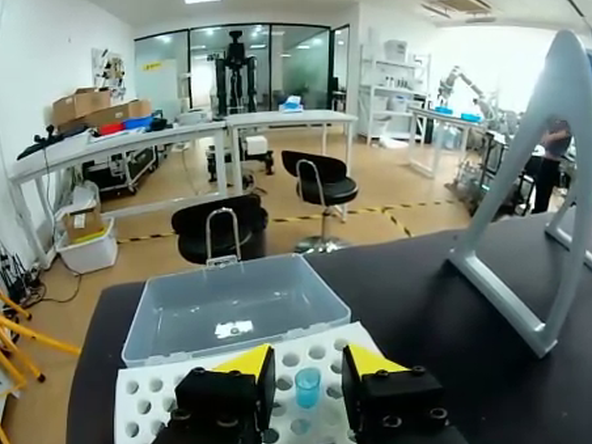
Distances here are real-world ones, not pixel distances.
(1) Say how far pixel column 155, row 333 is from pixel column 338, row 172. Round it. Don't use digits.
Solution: Forty-two inches
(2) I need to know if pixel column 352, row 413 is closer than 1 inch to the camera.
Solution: No
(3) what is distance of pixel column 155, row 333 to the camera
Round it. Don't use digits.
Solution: Seven inches
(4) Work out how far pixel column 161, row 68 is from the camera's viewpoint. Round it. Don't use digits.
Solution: One hundred seventy-two inches
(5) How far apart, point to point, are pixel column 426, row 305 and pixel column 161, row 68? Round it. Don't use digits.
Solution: Two hundred thirty inches
